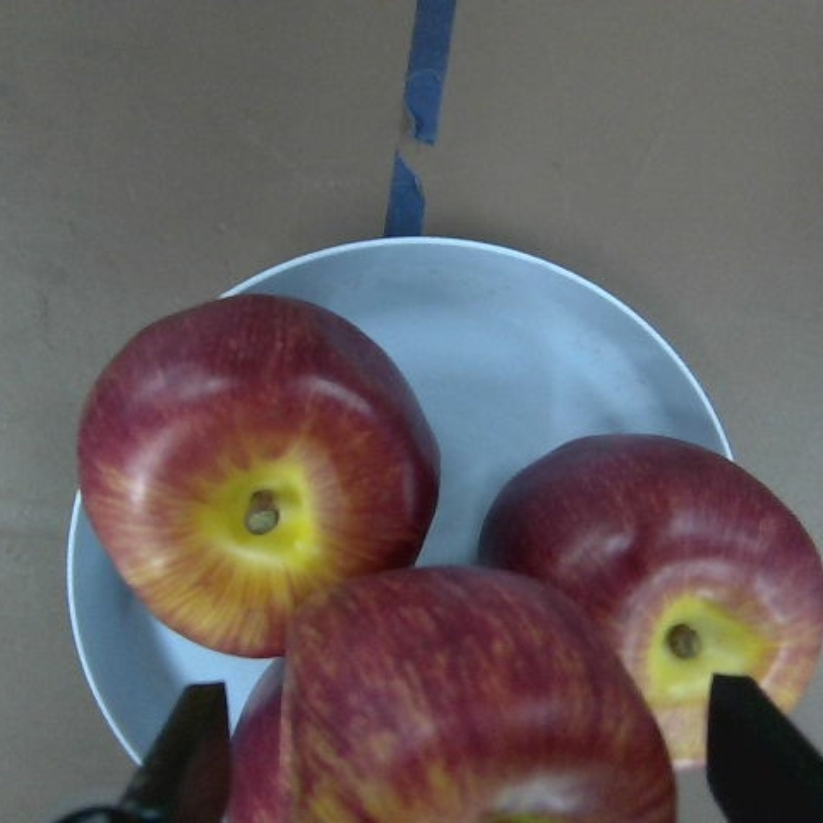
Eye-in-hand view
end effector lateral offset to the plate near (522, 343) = right: 1.9 centimetres
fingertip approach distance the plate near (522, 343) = 6.5 centimetres
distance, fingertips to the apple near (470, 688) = 5.0 centimetres
